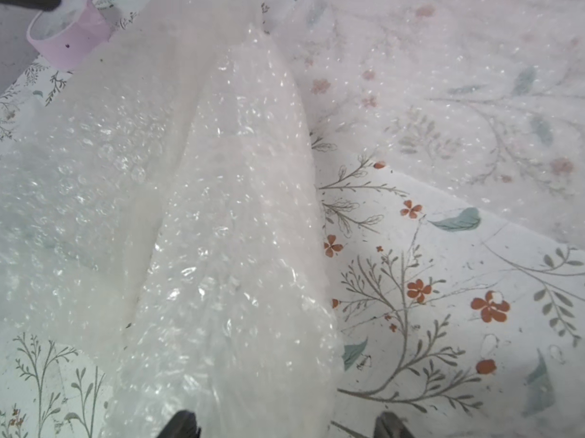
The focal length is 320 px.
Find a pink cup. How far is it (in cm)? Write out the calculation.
Location: (70, 30)
Opposite edges: (41, 53), (95, 7)
Size in the image = √((95 - 41)² + (53 - 7)²) = 71 px
Actual size ≈ 7.9 cm
Distance = focal length × actual size / size in the image = 320 × 7.9 / 71 = 35.6 cm
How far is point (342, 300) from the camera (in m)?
0.19
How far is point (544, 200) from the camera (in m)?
0.19
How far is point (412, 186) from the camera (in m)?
0.21
